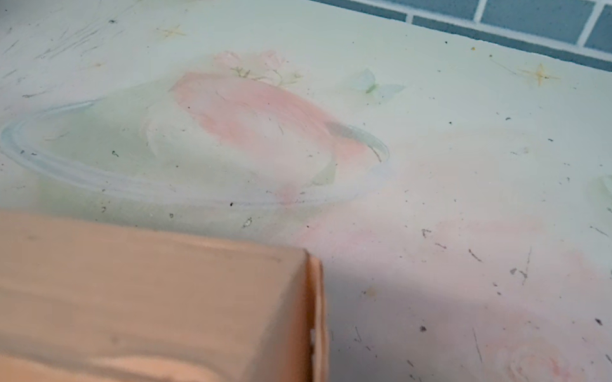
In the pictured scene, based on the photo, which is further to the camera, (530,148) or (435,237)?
(530,148)

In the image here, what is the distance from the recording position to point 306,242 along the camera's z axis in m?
0.258

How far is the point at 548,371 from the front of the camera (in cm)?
20.7

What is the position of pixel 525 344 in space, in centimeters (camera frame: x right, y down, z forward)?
(11.5, 7.6, 21.7)

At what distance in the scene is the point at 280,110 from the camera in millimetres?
350

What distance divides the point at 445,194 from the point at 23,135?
0.995ft

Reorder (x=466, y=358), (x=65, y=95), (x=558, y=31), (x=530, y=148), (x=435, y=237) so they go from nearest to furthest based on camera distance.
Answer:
(x=466, y=358), (x=435, y=237), (x=530, y=148), (x=65, y=95), (x=558, y=31)

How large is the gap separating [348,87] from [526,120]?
14.4 cm

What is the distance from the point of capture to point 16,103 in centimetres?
34.4

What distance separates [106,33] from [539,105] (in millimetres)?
390

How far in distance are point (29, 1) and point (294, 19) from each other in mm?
273

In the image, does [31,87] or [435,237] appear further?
[31,87]

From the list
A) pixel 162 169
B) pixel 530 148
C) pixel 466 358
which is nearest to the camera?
pixel 466 358

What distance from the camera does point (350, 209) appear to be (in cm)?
27.9

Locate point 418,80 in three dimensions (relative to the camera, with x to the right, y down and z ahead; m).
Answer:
(0.097, -0.086, 0.387)

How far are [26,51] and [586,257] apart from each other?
0.465m

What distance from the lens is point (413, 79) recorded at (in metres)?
0.388

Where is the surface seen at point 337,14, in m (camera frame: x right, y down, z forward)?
(0.032, -0.163, 0.462)

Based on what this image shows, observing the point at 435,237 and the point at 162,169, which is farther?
the point at 162,169

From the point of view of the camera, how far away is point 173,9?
1.518 feet

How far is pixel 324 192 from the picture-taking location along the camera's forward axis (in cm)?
28.8

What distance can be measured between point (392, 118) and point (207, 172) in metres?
0.150

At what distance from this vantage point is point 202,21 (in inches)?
17.53
